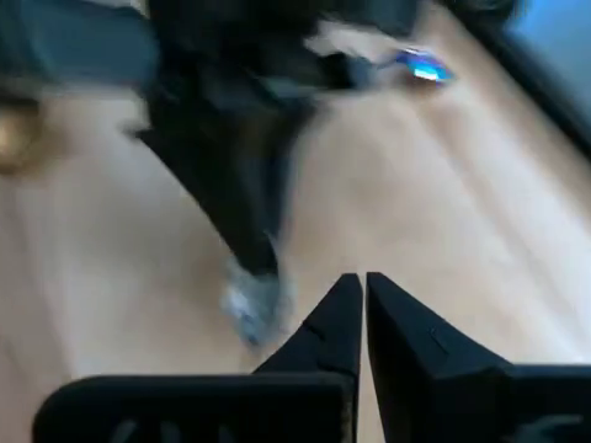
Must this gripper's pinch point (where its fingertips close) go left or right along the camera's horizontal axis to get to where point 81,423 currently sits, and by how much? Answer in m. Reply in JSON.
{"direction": "left", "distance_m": 0.038}

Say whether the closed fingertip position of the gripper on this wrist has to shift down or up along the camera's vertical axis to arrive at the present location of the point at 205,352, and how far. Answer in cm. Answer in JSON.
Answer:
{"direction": "down", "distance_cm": 3.6}

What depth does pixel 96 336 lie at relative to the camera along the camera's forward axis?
0.558 ft

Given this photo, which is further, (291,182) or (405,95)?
(405,95)

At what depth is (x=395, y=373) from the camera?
0.236 feet

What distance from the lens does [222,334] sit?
176 millimetres

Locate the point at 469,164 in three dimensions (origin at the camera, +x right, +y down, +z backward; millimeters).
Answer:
(110, -36, -245)

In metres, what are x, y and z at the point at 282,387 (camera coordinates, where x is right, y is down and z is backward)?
(-0.001, 0.014, -0.035)

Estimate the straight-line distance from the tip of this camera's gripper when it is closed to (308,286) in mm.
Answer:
85

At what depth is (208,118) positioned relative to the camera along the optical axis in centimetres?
14.2

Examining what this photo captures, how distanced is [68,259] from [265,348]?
9.7cm

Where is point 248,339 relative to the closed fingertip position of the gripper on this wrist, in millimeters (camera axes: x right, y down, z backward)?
(-39, 32, -68)

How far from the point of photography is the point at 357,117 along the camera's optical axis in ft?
0.831

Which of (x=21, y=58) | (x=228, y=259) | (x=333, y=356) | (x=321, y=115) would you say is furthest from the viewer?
(x=321, y=115)

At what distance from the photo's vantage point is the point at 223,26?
0.450ft

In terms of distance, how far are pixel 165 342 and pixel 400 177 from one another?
0.500 feet

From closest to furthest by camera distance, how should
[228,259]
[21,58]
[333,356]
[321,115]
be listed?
1. [333,356]
2. [21,58]
3. [228,259]
4. [321,115]

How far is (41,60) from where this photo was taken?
87 mm

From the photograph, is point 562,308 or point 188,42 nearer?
point 188,42

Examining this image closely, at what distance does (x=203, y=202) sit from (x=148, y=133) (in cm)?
3.3

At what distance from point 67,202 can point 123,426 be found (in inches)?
7.47

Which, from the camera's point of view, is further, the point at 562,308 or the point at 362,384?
the point at 562,308

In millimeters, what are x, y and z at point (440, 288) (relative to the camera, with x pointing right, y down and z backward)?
(74, 34, -199)

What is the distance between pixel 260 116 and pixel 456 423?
0.430ft

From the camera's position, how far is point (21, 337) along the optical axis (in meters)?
0.167

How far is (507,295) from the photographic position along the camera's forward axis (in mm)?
201
